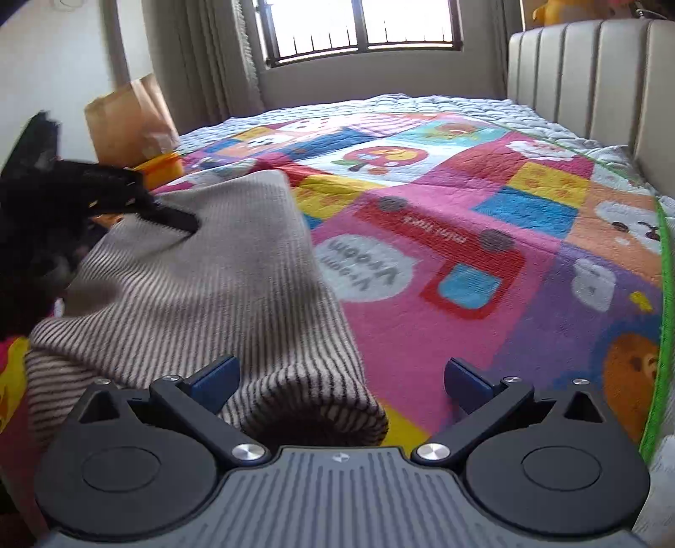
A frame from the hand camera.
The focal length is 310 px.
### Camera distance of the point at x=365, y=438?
Approximately 0.10 m

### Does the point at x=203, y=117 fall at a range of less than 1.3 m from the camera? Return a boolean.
False

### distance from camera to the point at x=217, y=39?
Approximately 1.53 m

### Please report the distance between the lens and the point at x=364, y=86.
Approximately 1.66 m

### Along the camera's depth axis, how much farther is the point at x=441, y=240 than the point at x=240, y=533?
Approximately 0.16 m

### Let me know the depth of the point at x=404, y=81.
Approximately 1.57 m

